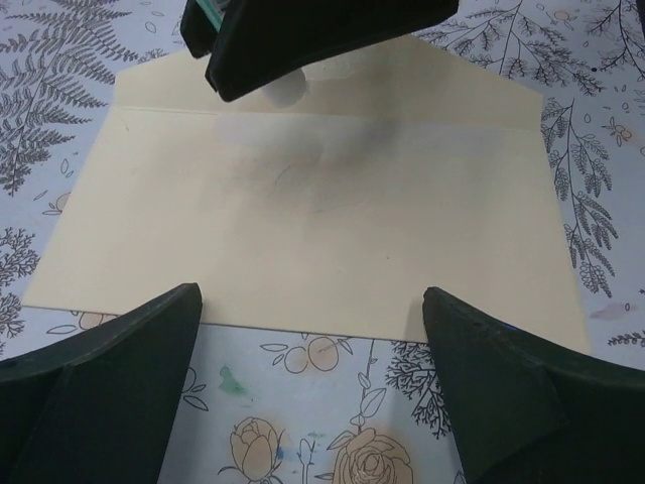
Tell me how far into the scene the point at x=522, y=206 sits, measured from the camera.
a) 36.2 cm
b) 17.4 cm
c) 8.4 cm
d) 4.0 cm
b
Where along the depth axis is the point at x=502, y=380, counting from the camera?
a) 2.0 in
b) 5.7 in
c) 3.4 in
c
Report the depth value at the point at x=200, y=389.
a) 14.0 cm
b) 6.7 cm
a
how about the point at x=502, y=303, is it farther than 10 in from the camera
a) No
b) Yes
a
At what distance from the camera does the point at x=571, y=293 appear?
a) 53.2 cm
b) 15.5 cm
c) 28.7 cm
b
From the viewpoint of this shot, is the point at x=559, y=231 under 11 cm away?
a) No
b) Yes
a
